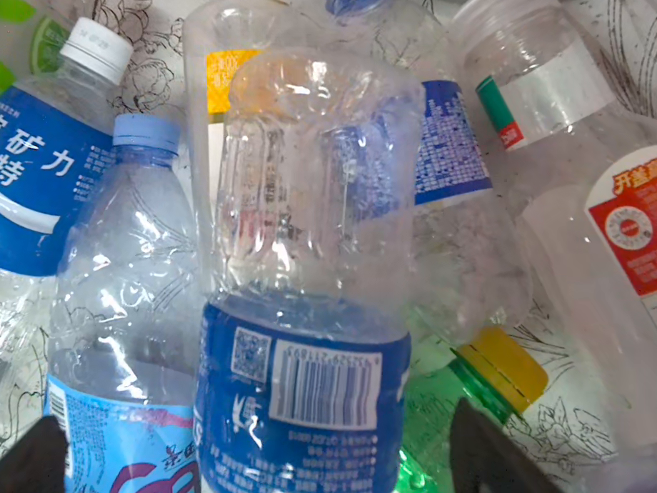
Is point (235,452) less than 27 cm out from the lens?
Yes
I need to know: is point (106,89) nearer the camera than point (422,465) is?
No
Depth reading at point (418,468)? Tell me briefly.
18.3 cm.
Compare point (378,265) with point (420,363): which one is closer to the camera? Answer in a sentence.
Point (378,265) is in front.
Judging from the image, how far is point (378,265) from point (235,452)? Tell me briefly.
About 6.3 cm, straight-line.
